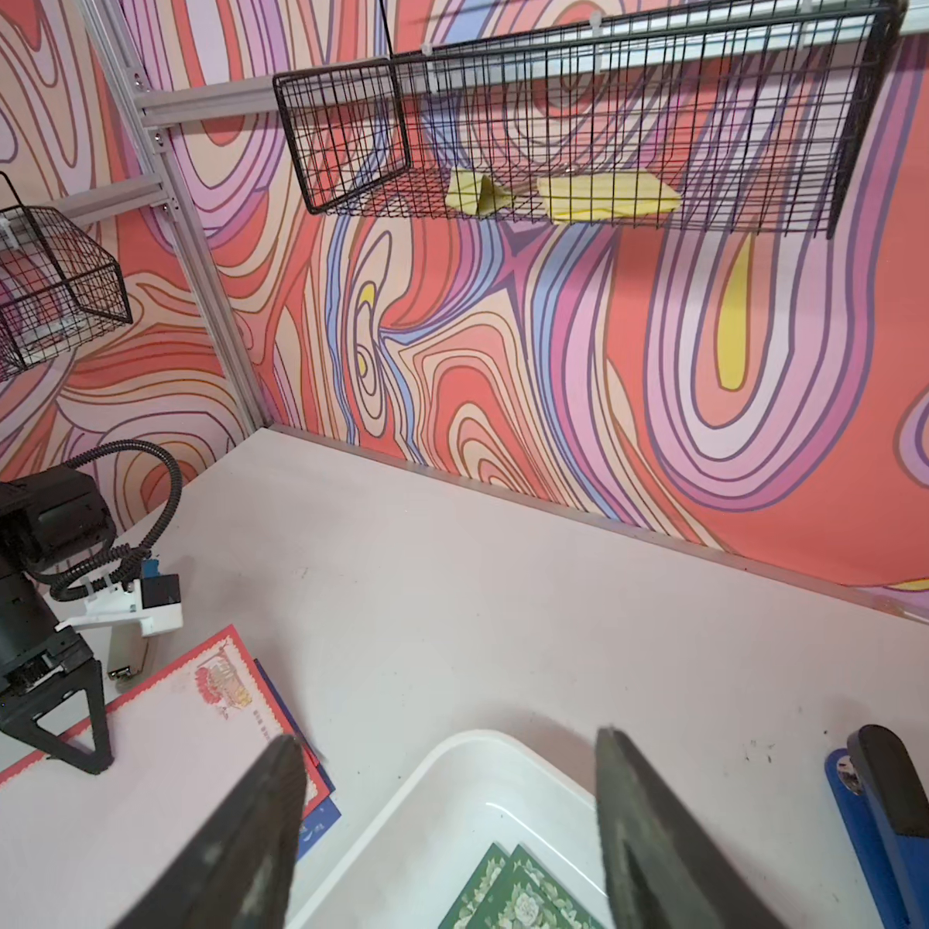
In the wrist camera view, aligning the jaws with the blue stapler takes a move of 29.0 cm right and 26.1 cm down.
To be level with the blue stapler, the gripper must still advance 15.8 cm.
